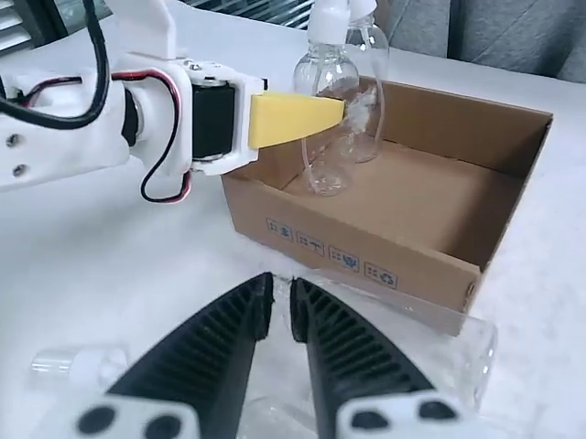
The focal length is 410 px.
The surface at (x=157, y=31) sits 0.161 m from the camera.
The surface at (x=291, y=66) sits 0.462 m from the camera.
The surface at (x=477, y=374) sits 0.194 m from the camera.
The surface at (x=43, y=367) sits 0.212 m from the camera.
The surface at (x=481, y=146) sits 0.292 m from the camera.
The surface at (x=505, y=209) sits 0.267 m from the camera.
